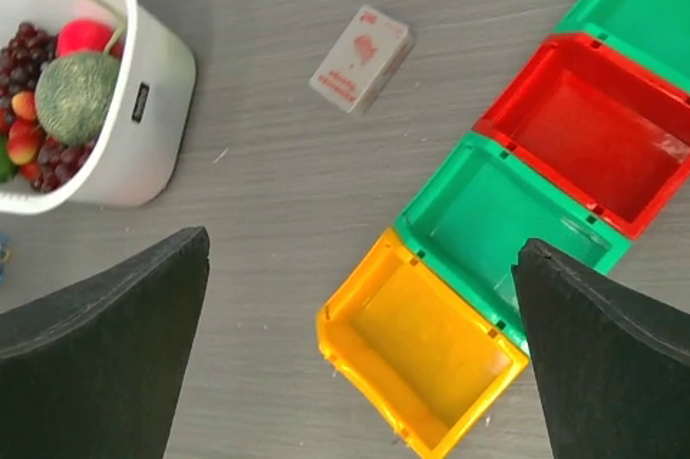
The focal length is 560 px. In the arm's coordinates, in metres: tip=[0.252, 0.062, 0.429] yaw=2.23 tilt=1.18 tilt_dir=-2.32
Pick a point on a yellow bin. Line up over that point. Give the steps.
Yellow bin: at (398, 330)
Spot straight below the gripper: (530, 307)
Error right in the image: about -0.129 m
Error up in the image: about -0.021 m
Image right, in the arm's axes = (cos(yaw), sin(yaw)) = (cos(2.23), sin(2.23)) = (-0.612, 0.790)
Image up, in the arm's axes = (-sin(yaw), cos(yaw)) = (-0.790, -0.612)
Move = error right * image right + error up * image up = -0.129 * (-0.612, 0.790) + (-0.021) * (-0.790, -0.612) = (0.096, -0.089) m
Target = tip + move = (0.252, 0.062) + (0.096, -0.089) = (0.348, -0.027) m
Length of the move = sqrt(0.096^2 + (-0.089)^2) = 0.131 m
Lined up before moving (within 0.02 m)? 0.131 >= 0.02, so no
